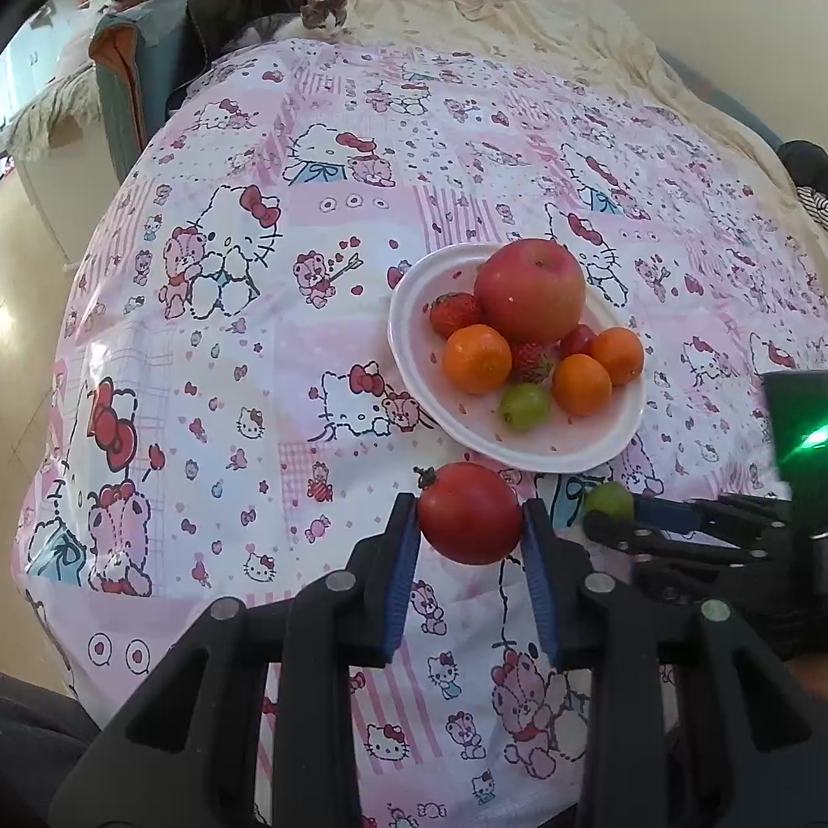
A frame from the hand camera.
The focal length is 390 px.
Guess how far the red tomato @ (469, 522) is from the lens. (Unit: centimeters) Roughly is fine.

11 centimeters

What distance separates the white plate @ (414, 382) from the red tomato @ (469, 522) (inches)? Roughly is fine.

5 inches

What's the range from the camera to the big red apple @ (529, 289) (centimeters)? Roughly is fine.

25 centimeters

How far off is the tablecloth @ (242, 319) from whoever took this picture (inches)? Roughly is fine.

9 inches

